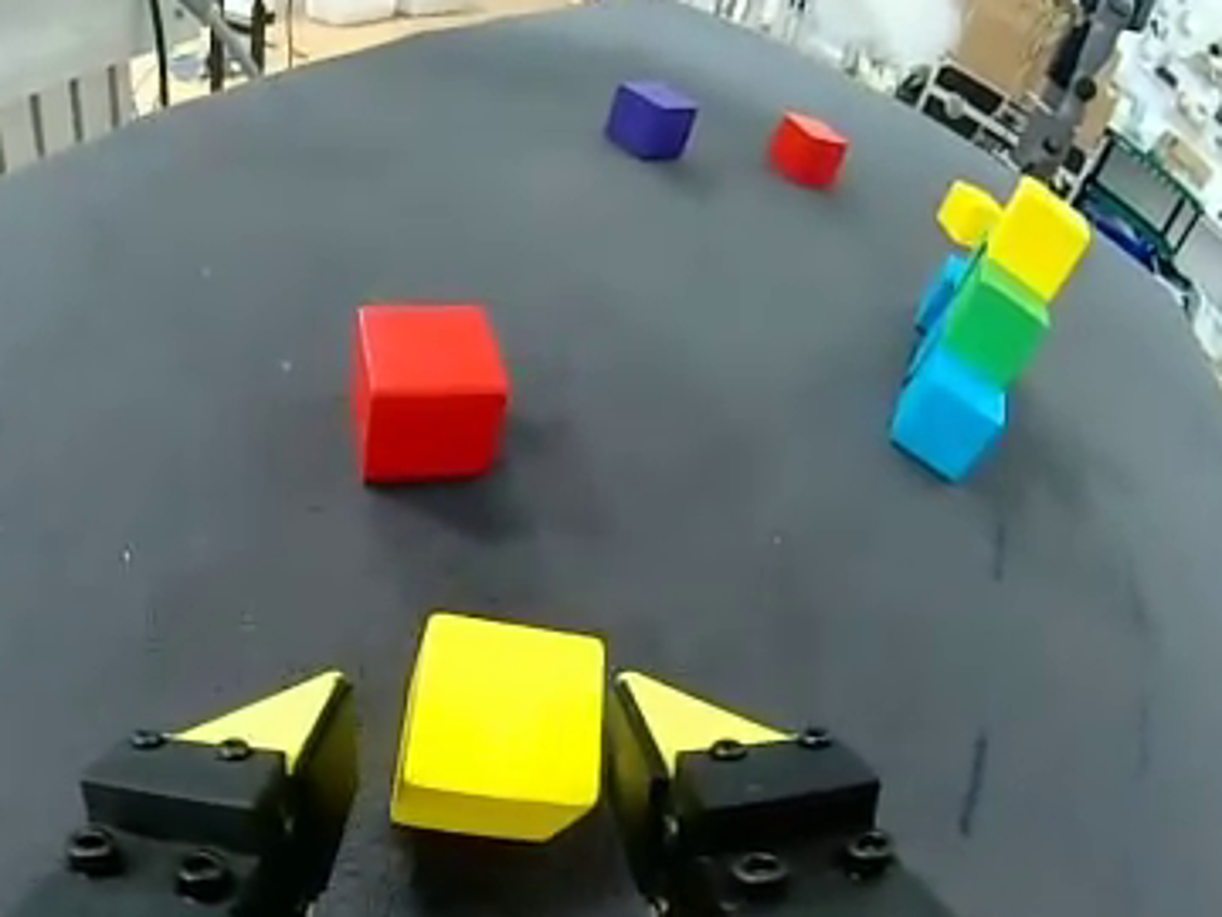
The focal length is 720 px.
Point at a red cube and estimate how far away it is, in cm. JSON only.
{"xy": [429, 388], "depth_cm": 15.1}
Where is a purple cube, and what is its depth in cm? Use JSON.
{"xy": [656, 123], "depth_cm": 31.6}
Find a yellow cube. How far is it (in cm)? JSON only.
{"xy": [504, 721], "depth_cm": 9.8}
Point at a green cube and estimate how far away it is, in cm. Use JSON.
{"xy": [996, 327], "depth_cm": 19.6}
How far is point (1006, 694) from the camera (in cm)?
15.1
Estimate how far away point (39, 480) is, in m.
0.15
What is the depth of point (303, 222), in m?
0.24
